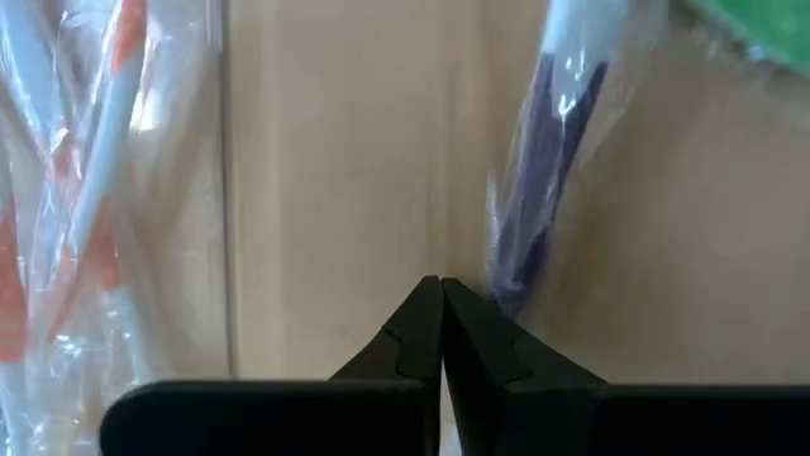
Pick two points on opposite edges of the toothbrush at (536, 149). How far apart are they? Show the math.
Physical span ≈ 1.3 cm
Edge pixels: (514, 143), (573, 159)
Span in pixels = √((573 - 514)² + (159 - 143)²) = 61 px
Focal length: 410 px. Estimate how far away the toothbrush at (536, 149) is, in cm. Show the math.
Distance = focal length · physical span / span in pixels = 410 · 1.3 / 61 = 8.7 cm
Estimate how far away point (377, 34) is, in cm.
10.4
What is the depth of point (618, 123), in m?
0.087
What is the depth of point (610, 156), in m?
0.088
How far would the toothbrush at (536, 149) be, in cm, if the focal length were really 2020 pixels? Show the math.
Distance = focal length · physical span / span in pixels = 2020 · 1.3 / 61 = 43.0 cm
